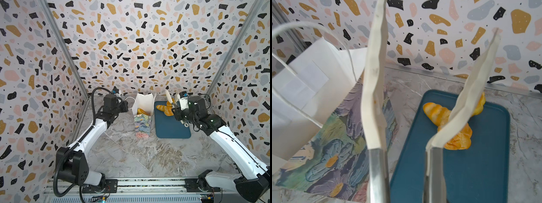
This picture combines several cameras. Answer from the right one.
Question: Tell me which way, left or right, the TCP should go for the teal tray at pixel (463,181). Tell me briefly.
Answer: Looks like right.

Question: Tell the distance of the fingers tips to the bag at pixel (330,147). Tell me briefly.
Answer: The bag at pixel (330,147) is 13.8 cm away.

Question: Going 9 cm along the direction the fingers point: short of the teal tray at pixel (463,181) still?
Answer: Yes

